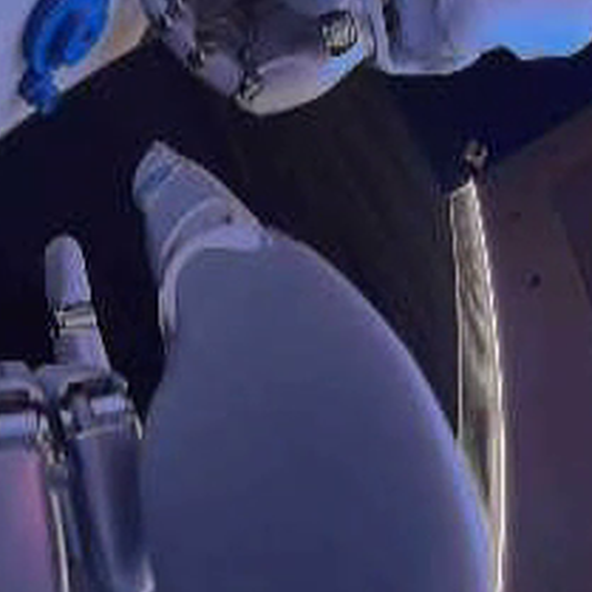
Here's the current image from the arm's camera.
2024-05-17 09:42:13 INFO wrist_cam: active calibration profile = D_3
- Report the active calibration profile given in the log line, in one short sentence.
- The active calibration profile is D_3.
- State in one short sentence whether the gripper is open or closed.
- The gripper looks open, with nothing held between its fingers.
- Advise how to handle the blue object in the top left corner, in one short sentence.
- Grip it gently by its outer edge and lift it straight up.
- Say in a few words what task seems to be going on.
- Unclear, perhaps reaching with robotic hands
- depth of the spot @ (66,24)
(Unit: m)
- 0.16 m
- Camera-to-point (502,279) range, in m?
- 2.01 m
